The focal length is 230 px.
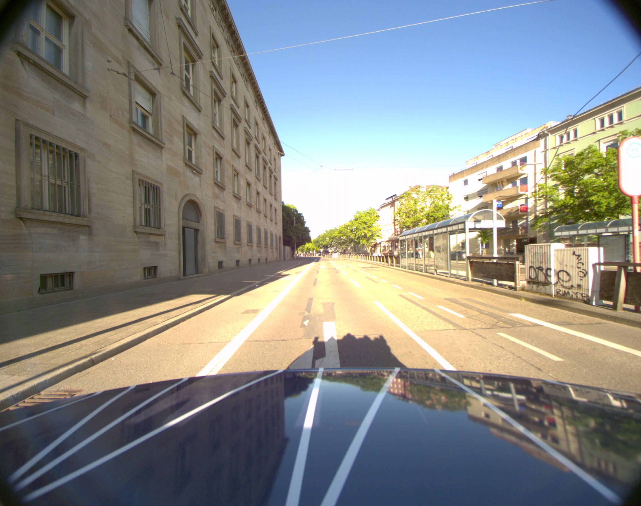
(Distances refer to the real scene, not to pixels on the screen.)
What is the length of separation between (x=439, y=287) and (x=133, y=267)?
12593 millimetres

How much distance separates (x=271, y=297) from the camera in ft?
28.4

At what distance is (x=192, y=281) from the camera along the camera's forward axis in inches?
489

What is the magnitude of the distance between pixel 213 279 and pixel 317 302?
859 cm

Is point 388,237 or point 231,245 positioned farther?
point 388,237

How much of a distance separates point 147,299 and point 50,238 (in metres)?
2.93

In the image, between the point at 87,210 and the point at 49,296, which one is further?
the point at 87,210

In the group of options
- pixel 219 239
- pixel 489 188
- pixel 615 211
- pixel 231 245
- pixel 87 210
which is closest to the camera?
pixel 87 210

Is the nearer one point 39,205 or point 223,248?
point 39,205

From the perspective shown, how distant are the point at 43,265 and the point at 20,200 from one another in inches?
65.9

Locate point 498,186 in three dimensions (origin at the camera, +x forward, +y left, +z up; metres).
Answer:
(34.82, -27.35, 10.68)

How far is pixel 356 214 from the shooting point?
220ft

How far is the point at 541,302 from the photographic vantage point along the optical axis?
20.3 feet

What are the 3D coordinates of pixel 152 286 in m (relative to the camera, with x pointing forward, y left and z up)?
(9.75, 7.33, -1.36)

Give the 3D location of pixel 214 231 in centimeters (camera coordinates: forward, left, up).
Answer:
(1545, 734, 164)

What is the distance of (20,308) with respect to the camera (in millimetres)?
5517

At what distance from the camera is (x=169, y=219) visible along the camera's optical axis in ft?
36.0

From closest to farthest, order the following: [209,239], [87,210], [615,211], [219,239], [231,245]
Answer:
[87,210], [209,239], [219,239], [231,245], [615,211]

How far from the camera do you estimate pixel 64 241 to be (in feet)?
21.4

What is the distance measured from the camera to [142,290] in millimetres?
9204

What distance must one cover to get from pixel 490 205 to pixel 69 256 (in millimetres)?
45120

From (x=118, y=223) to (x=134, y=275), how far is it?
2.04m

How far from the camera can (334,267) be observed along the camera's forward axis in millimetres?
22797
